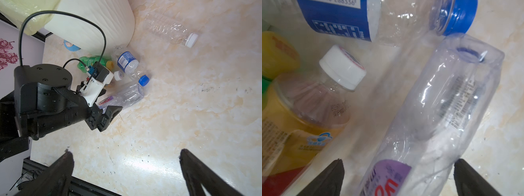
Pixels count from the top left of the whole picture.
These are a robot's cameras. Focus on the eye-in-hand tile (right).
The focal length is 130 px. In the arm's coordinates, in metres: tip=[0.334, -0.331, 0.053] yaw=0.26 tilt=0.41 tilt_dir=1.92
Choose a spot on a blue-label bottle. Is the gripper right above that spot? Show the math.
Blue-label bottle: pixel (337, 10)
Going straight down, the gripper lands at: (396, 169)
Offset right in the picture ≈ -0.034 m
Offset up in the picture ≈ 0.097 m
Picture right, in the arm's axes = (cos(yaw), sin(yaw)) = (cos(0.26), sin(0.26)) = (0.966, 0.257)
Picture up, in the arm's axes = (-sin(yaw), cos(yaw)) = (-0.257, 0.966)
Move = offset right · picture right + offset up · picture up = -0.034 · (0.966, 0.257) + 0.097 · (-0.257, 0.966) = (-0.058, 0.085) m
New position = tip + move = (0.334, -0.331) + (-0.058, 0.085) = (0.276, -0.246) m
Length of the move = √((-0.058)² + 0.085²) = 0.103 m
Lined up (within 0.02 m)? 0.103 ≥ 0.02, so no
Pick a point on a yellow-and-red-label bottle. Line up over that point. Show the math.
Yellow-and-red-label bottle: pixel (287, 123)
Going straight down, the gripper lands at: (396, 169)
Offset right in the picture ≈ -0.062 m
Offset up in the picture ≈ 0.035 m
Picture right, in the arm's axes = (cos(yaw), sin(yaw)) = (cos(0.26), sin(0.26)) = (0.966, 0.257)
Picture up, in the arm's axes = (-sin(yaw), cos(yaw)) = (-0.257, 0.966)
Move = offset right · picture right + offset up · picture up = -0.062 · (0.966, 0.257) + 0.035 · (-0.257, 0.966) = (-0.069, 0.018) m
New position = tip + move = (0.334, -0.331) + (-0.069, 0.018) = (0.265, -0.313) m
Length of the move = √((-0.069)² + 0.018²) = 0.071 m
Already lined up (within 0.02 m)? 0.071 ≥ 0.02, so no
